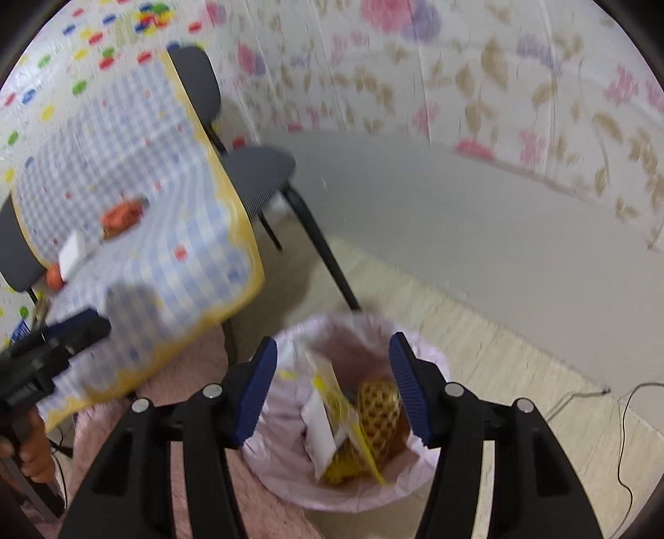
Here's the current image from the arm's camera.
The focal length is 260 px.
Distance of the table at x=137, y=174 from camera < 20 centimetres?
no
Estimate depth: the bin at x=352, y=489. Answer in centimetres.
24.9 centimetres
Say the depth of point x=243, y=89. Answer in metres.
0.636 metres
